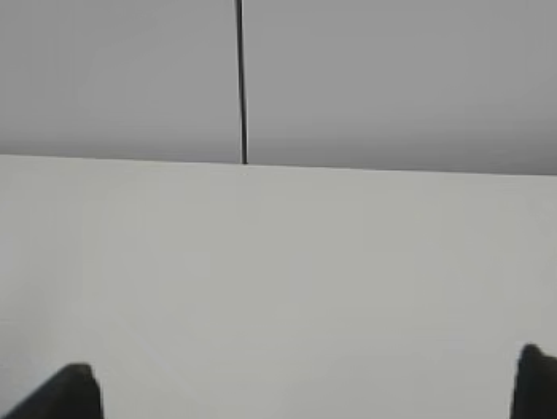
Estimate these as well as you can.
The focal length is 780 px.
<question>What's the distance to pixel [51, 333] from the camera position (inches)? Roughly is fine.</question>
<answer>19 in</answer>
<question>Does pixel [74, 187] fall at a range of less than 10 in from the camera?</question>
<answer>no</answer>
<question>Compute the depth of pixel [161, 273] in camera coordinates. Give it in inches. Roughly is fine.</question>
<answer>20 in</answer>
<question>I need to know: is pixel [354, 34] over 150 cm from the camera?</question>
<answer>no</answer>
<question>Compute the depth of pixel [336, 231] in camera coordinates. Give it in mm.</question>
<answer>555 mm</answer>
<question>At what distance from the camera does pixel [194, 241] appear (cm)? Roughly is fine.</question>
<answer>55 cm</answer>
